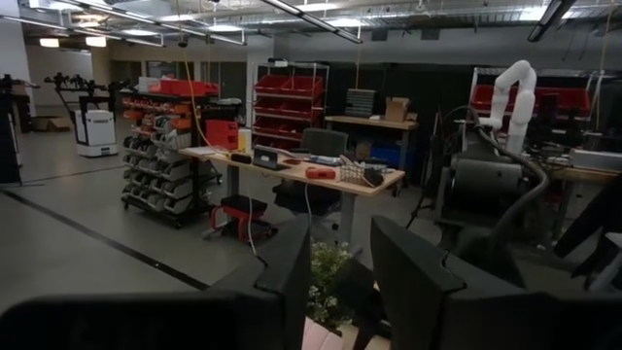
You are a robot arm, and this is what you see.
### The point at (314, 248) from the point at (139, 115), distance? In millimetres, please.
3357

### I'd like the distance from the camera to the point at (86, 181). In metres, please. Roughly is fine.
4.24

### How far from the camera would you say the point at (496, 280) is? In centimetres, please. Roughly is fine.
6

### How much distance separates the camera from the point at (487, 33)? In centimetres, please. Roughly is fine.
489

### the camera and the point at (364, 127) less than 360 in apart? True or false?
True

